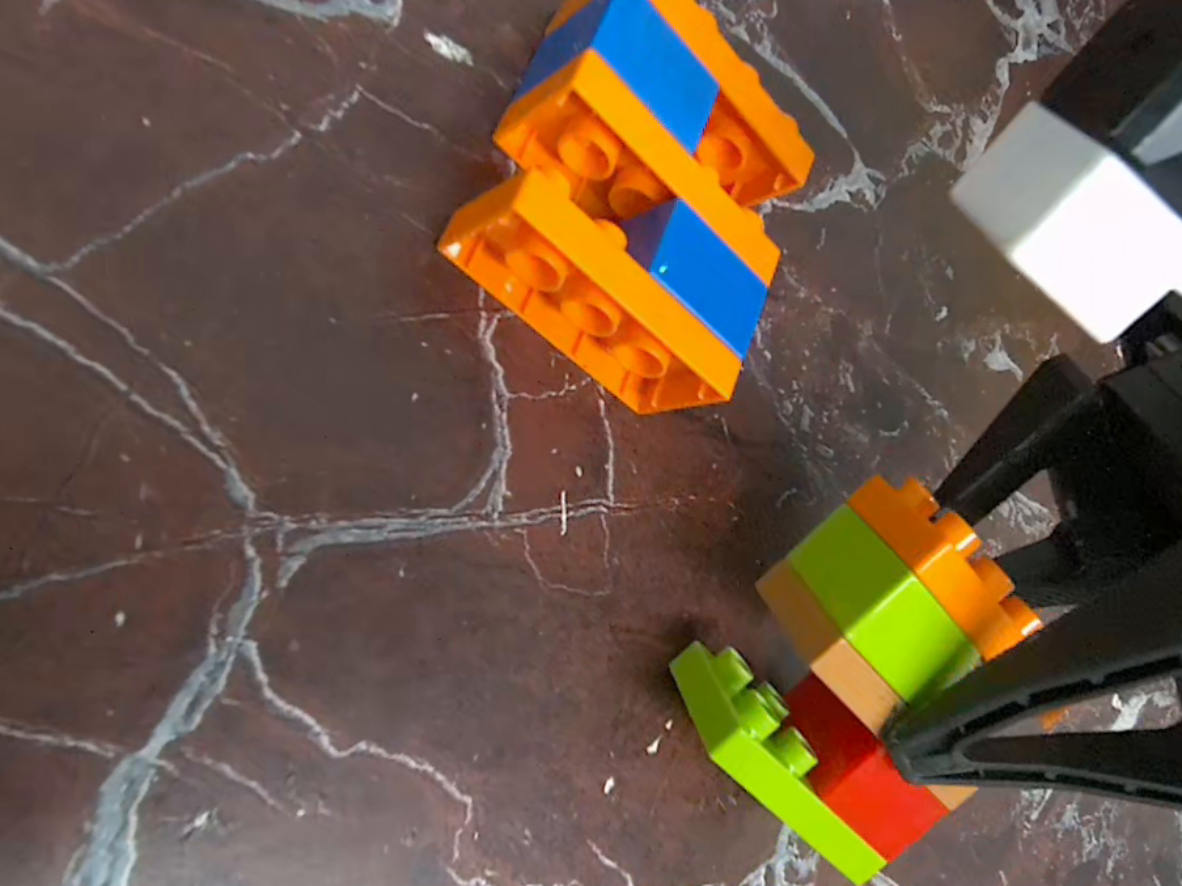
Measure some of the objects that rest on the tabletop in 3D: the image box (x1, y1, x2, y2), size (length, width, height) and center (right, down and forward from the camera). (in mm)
- orange blue toy brick assembly: [440, 169, 741, 414], [64, 13, 31], [-2, -27, 190] mm

